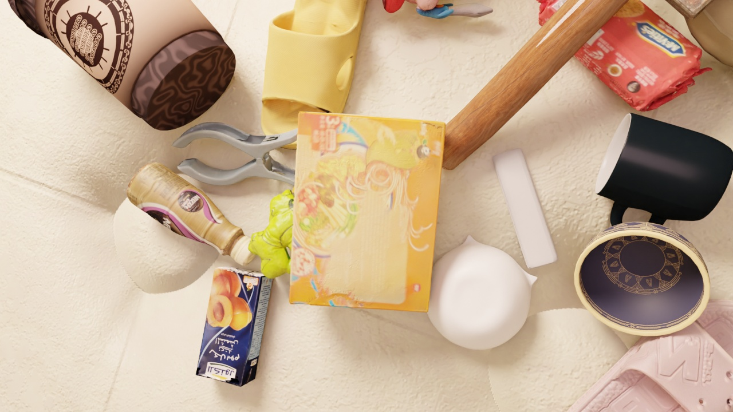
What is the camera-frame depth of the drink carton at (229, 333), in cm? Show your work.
Opposite edges: (243, 269), (223, 382)
Physical size across the view ≈ 13.4 cm
Apparent size = √((243 - 223)² + (382 - 269)²) = 115 px
Focal length ≈ 530 px
Distance from the camera = focal length · physical size / apparent size = 530 · 13.4 / 115 = 61.8 cm
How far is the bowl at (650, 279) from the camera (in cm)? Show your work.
Opposite edges: (574, 279), (709, 279)
Physical size across the view ≈ 13.2 cm
Apparent size = 709 - 574 = 135 px
Distance from the camera = focal length · physical size / apparent size = 530 · 13.2 / 135 = 51.8 cm
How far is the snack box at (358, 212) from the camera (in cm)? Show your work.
Opposite edges: (364, 115), (364, 308)
Physical size across the view ≈ 20.3 cm
Apparent size = 308 - 115 = 193 px
Distance from the camera = focal length · physical size / apparent size = 530 · 20.3 / 193 = 55.7 cm
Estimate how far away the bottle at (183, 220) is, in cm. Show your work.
Opposite edges: (134, 175), (255, 256)
Physical size across the view ≈ 17.5 cm
Apparent size = √((255 - 134)² + (256 - 175)²) = 146 px
Distance from the camera = focal length · physical size / apparent size = 530 · 17.5 / 146 = 63.5 cm
